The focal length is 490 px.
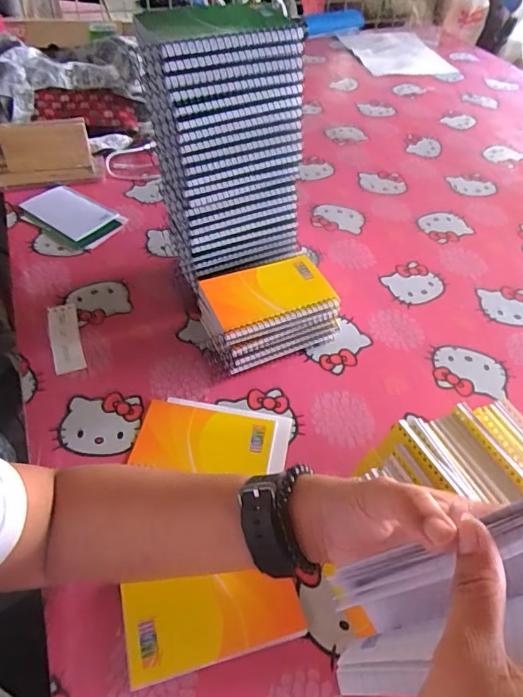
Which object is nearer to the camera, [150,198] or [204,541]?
[204,541]

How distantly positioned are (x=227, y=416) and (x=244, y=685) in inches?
9.03

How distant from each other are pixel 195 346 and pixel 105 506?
0.24 meters

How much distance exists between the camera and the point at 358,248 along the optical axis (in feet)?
2.30

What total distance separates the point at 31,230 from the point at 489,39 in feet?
4.89

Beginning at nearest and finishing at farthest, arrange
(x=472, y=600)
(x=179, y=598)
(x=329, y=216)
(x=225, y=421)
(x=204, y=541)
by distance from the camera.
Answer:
(x=472, y=600)
(x=204, y=541)
(x=179, y=598)
(x=225, y=421)
(x=329, y=216)

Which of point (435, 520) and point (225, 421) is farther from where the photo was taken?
point (225, 421)

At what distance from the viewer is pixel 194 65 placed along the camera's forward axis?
1.331 feet

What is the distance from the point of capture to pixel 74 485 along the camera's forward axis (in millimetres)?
356

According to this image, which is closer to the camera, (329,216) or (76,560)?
(76,560)

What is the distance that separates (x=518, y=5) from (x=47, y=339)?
1722 millimetres

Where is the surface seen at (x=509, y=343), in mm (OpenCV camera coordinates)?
(297, -6, 581)

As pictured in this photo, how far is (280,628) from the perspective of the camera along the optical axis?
36.7cm

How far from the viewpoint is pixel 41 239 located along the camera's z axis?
0.67 metres

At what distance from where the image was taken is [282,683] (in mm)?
349

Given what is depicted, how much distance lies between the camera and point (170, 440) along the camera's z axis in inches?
18.80

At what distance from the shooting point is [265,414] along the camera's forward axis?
0.50 metres

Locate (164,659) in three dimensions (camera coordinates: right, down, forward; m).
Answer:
(-0.071, 0.225, 0.353)

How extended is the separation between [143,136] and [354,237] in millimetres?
426

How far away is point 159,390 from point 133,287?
0.17 m

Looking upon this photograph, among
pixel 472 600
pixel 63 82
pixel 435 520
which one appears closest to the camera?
pixel 472 600

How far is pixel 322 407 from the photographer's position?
50.8cm

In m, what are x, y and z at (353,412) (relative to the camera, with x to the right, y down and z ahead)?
(0.097, 0.067, 0.511)
